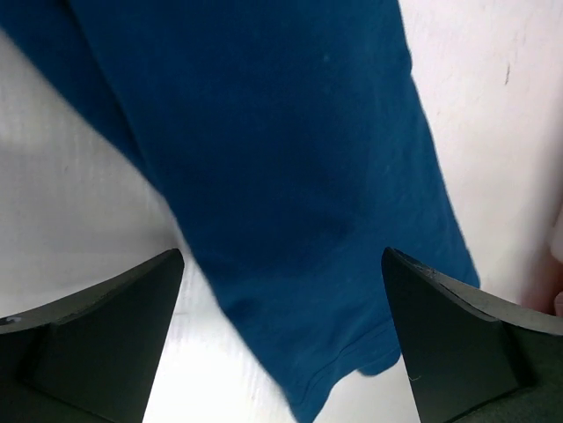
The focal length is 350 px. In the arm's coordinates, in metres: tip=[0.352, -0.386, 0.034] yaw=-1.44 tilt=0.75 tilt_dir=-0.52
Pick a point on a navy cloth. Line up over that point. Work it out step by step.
Navy cloth: at (270, 116)
Going straight down, the gripper lands at: (259, 241)
Error right in the picture ≈ 0.009 m
Error up in the picture ≈ 0.057 m
Picture right, in the arm's axes = (cos(yaw), sin(yaw)) = (cos(-1.44), sin(-1.44)) = (0.130, -0.991)
Picture up, in the arm's axes = (-sin(yaw), cos(yaw)) = (0.991, 0.130)
Move = error right · picture right + error up · picture up = 0.009 · (0.130, -0.991) + 0.057 · (0.991, 0.130) = (0.058, -0.002) m
New position = tip + move = (0.352, -0.386) + (0.058, -0.002) = (0.410, -0.388) m
Length of the move = √(0.058² + (-0.002)²) = 0.058 m
Lined up to begin with (within 0.02 m)? 0.058 ≥ 0.02, so no
